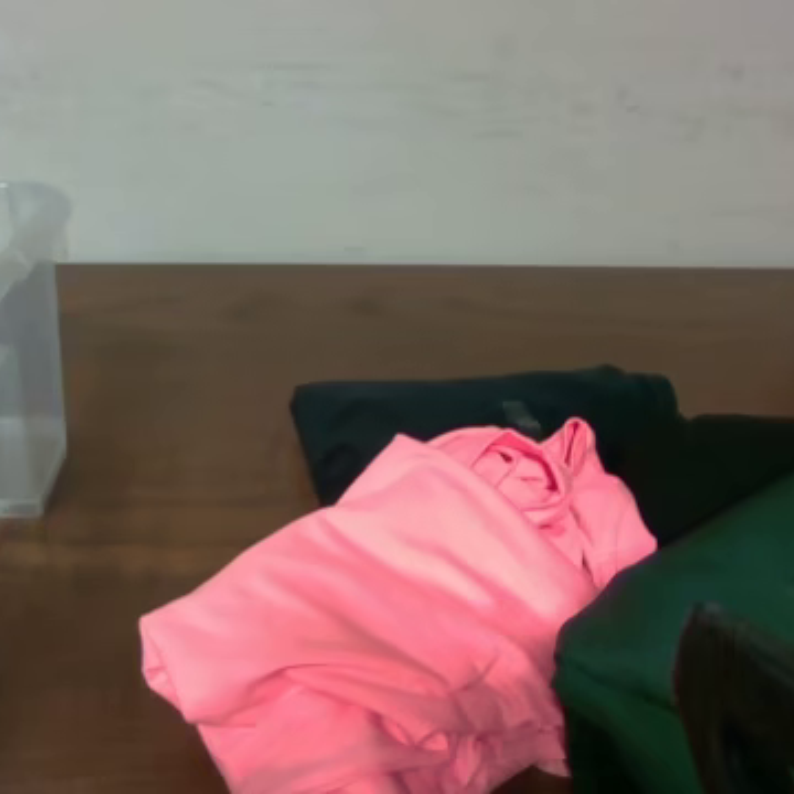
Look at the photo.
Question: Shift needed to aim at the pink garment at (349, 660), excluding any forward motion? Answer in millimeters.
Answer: 9 to the right and 99 down

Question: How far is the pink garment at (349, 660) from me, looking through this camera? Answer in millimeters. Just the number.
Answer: 225

